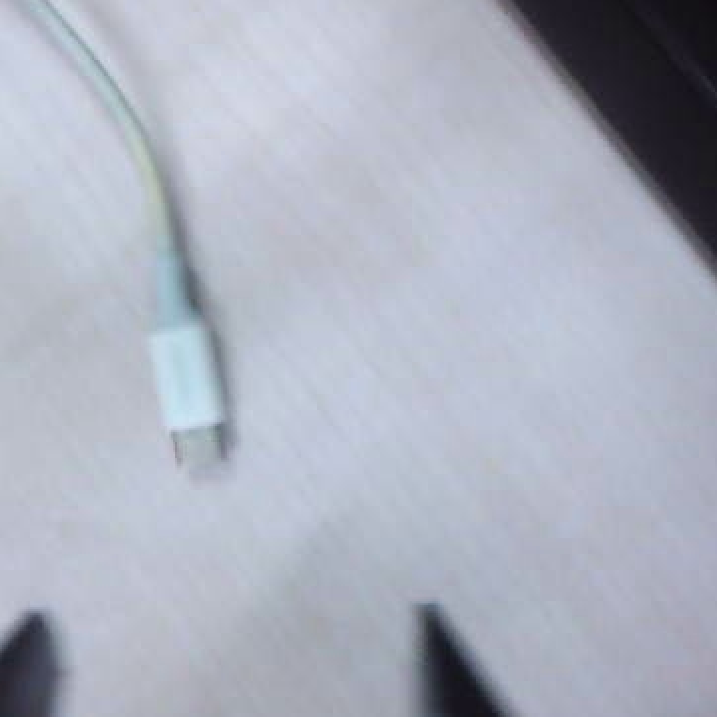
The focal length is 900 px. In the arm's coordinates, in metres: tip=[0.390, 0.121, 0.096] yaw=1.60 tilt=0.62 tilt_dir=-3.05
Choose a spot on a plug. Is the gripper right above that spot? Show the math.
Plug: at (186, 385)
Going straight down, the gripper lands at: (292, 511)
Error right in the image ≈ -0.018 m
Error up in the image ≈ 0.021 m
Image right, in the arm's axes = (cos(yaw), sin(yaw)) = (cos(1.60), sin(1.60)) = (-0.029, 1.000)
Image up, in the arm's axes = (-sin(yaw), cos(yaw)) = (-1.000, -0.029)
Move = error right * image right + error up * image up = -0.018 * (-0.029, 1.000) + 0.021 * (-1.000, -0.029) = (-0.020, -0.019) m
Goal = tip + move = (0.390, 0.121) + (-0.020, -0.019) = (0.370, 0.102) m
Length of the move = sqrt((-0.020)^2 + (-0.019)^2) = 0.028 m
Lined up (within 0.02 m)? 0.028 >= 0.02, so no
